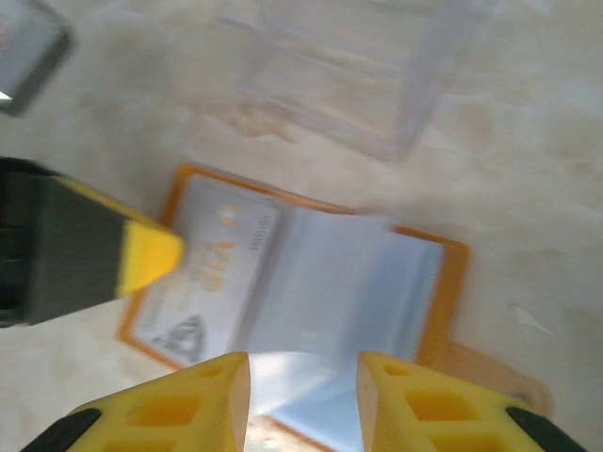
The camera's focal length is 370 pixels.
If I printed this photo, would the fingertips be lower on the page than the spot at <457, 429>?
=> no
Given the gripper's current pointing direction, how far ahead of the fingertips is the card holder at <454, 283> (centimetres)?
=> 6.3
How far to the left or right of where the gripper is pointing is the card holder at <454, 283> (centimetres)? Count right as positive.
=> +6.5
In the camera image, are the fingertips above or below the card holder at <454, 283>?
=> below
